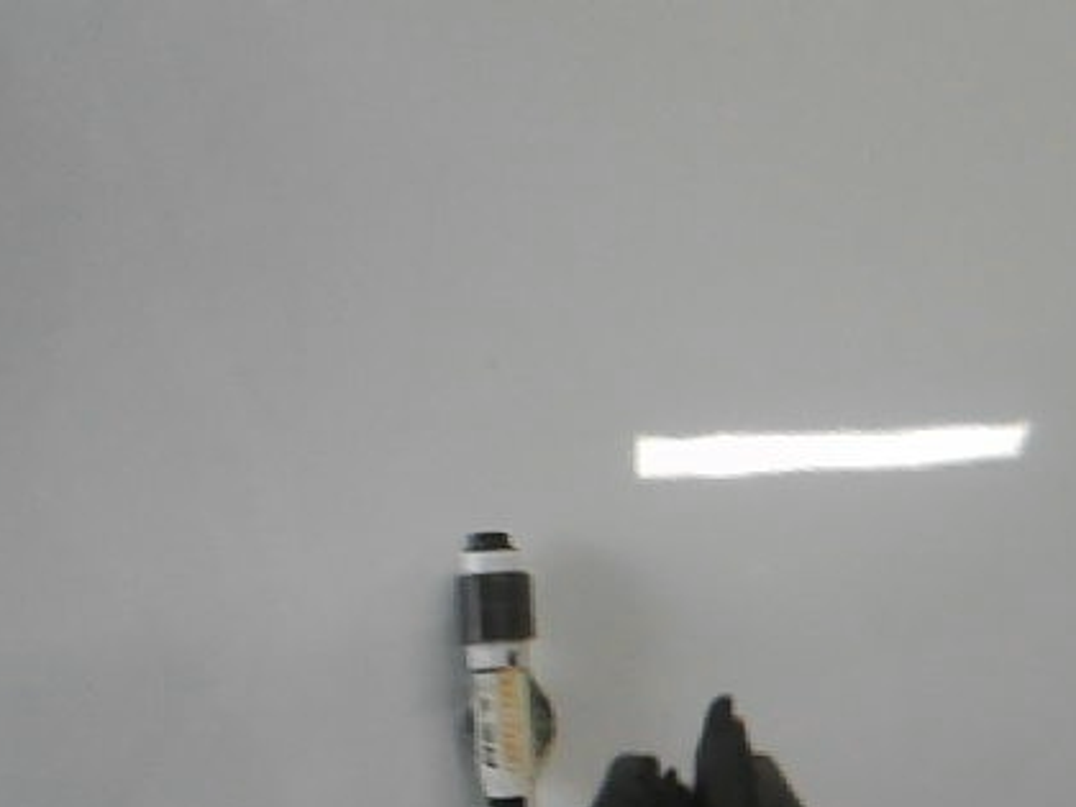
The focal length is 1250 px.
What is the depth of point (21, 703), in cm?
40.9
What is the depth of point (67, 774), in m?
0.410
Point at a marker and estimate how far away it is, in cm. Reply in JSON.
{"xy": [511, 718], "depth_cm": 39.4}
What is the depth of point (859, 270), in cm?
42.7
